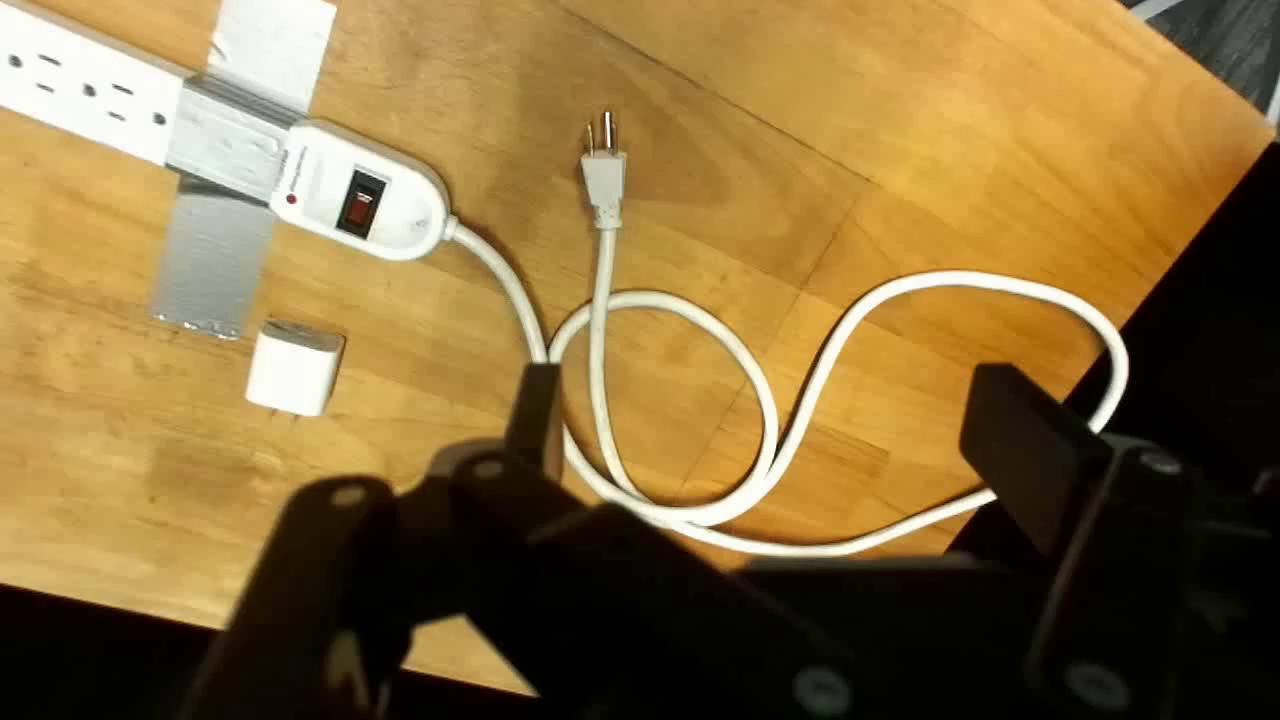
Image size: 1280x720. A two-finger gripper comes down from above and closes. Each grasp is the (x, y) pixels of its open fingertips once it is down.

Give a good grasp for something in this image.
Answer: [[243, 345], [357, 375]]

